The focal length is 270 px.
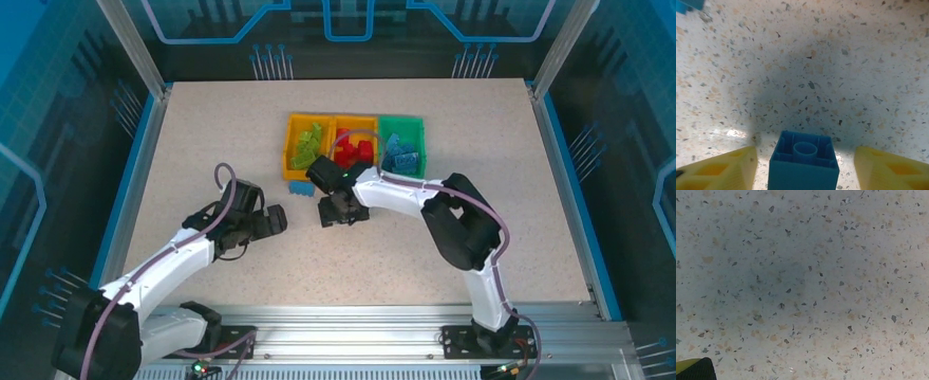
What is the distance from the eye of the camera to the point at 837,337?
0.507 ft

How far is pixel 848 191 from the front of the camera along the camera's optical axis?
15.4 centimetres

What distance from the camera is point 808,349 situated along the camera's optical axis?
0.153 meters

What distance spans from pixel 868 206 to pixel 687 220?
0.100m

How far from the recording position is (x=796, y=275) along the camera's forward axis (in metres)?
0.152

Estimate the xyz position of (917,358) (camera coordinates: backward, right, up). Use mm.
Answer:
(-159, 70, -45)

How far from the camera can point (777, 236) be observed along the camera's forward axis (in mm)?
151

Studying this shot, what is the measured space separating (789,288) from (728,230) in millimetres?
45

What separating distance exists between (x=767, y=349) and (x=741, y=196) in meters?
0.084

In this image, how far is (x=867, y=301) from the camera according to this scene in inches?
6.14

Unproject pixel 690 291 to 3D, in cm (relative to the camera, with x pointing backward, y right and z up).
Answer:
(-14.7, -5.7, -0.3)

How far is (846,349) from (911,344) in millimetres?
41

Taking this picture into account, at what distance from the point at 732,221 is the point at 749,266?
0.085ft

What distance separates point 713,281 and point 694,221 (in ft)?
0.106

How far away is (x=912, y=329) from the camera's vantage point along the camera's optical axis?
15.9 centimetres

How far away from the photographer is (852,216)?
154 millimetres

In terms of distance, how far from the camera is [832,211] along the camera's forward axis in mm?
153

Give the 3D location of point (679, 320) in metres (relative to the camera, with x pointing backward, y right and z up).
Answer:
(-0.147, -0.062, -0.018)
